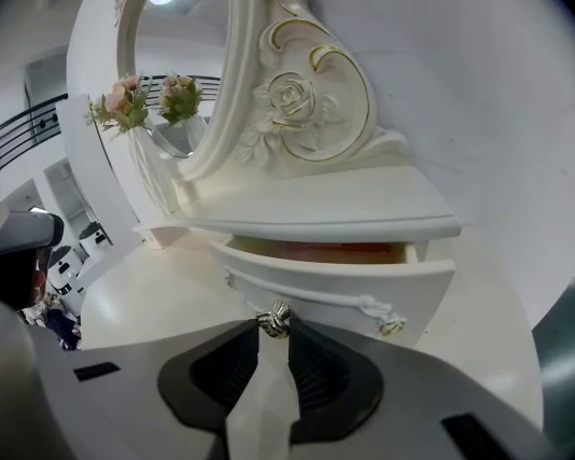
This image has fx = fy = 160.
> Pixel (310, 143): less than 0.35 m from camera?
yes
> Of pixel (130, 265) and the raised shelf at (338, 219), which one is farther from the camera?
pixel (130, 265)
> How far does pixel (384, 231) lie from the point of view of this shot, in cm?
7.8 cm
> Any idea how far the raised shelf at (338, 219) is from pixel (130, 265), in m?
0.595 m
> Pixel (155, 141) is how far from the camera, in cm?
30.3 cm
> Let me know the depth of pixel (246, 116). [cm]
20.5 cm
